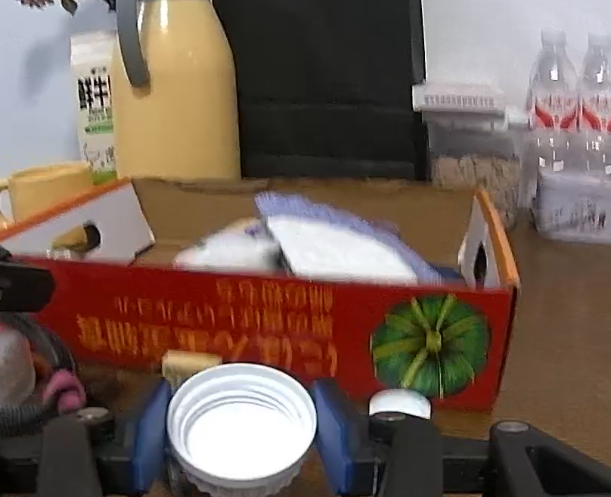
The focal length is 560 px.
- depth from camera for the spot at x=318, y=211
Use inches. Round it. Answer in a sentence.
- From the viewpoint of this photo, the spot at x=318, y=211 is 15 in away.
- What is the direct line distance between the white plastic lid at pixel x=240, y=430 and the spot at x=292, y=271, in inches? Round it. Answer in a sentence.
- The white plastic lid at pixel x=240, y=430 and the spot at x=292, y=271 are 7 in apart.
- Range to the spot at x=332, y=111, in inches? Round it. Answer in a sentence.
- The estimated depth of the spot at x=332, y=111 from the camera is 25 in.
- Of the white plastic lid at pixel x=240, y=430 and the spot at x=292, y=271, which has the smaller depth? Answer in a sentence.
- Comparing how far the white plastic lid at pixel x=240, y=430 and the spot at x=292, y=271 are from the camera, the nearer is the white plastic lid at pixel x=240, y=430.
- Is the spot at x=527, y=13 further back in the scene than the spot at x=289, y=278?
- yep
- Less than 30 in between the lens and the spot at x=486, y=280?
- yep
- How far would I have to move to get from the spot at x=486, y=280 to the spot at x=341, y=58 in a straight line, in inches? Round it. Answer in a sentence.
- The distance from the spot at x=486, y=280 to the spot at x=341, y=58 is 15 in.
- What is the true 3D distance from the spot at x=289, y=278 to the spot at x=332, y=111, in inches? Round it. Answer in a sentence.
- The distance separating the spot at x=289, y=278 and the spot at x=332, y=111 is roughly 16 in.
